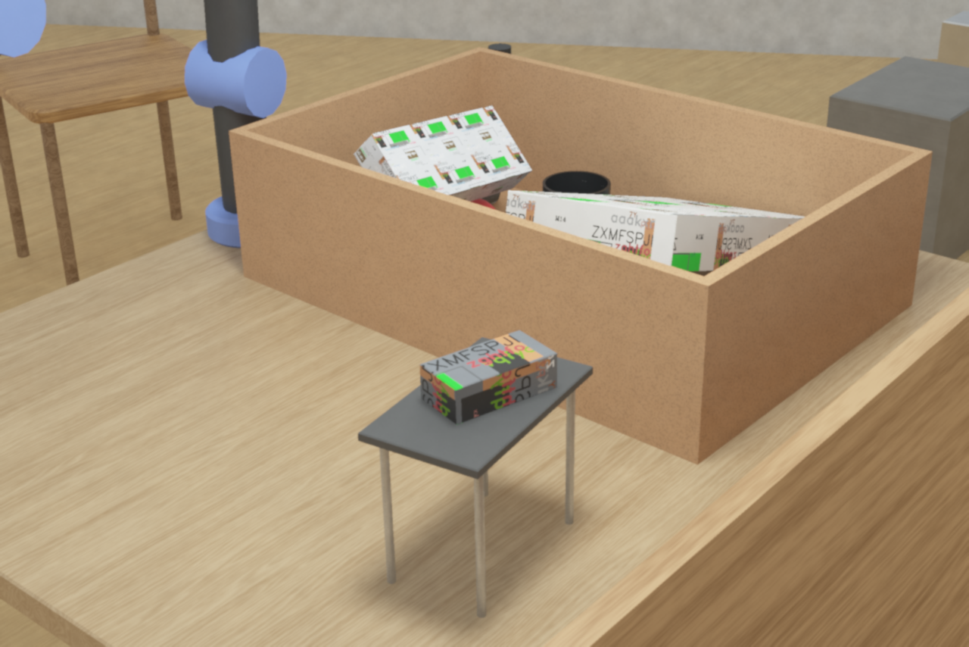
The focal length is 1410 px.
nearest to cam (the box at (x=488, y=376)|the spot at (x=571, y=175)): the box at (x=488, y=376)
nearest to cam (the spot at (x=509, y=411)|the spot at (x=249, y=82)): the spot at (x=509, y=411)
nearest to cam (the spot at (x=577, y=61)|the spot at (x=391, y=159)): the spot at (x=391, y=159)
nearest to cam (the spot at (x=66, y=13)|the spot at (x=410, y=323)): the spot at (x=410, y=323)
the box at (x=488, y=376)–the spot at (x=391, y=159) distance: 48 cm
